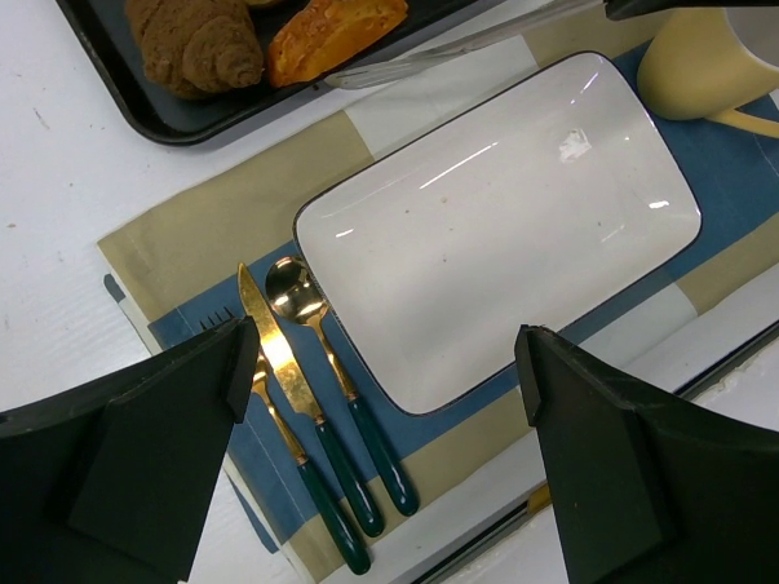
(1) gripper axis vs the white plate near [508, 222]: inside 2 inches? True or false?
Solution: False.
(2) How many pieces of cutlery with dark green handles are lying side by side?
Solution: Three pieces
(3) Which is nearer to the fingers' tips: the black tray near [96, 30] or the gold knife near [282, 366]? Use a full sentence.
Solution: In the comparison of the black tray near [96, 30] and the gold knife near [282, 366], the gripper's nearest is the gold knife.
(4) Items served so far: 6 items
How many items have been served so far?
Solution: 6 items
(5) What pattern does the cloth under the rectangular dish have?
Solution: It has broad blocks or stripes of blue, tan and white.
(6) Which do the jaws come closer to, the spoon near [295, 293] or the brown croissant near [191, 35]? Use a full sentence.
Solution: Considering the spoon near [295, 293] and the brown croissant near [191, 35], the one nearest the gripper tips turns out to be the spoon.
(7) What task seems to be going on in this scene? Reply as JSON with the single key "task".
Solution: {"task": "serving baked food onto a plate at a table setting"}
(8) how far sideways is the striped placemat near [186, 240] from the tool tip
Use a full sentence.
Solution: Measured sideways from the fingers, the position of the striped placemat near [186, 240] is 5.3 inches to the left.
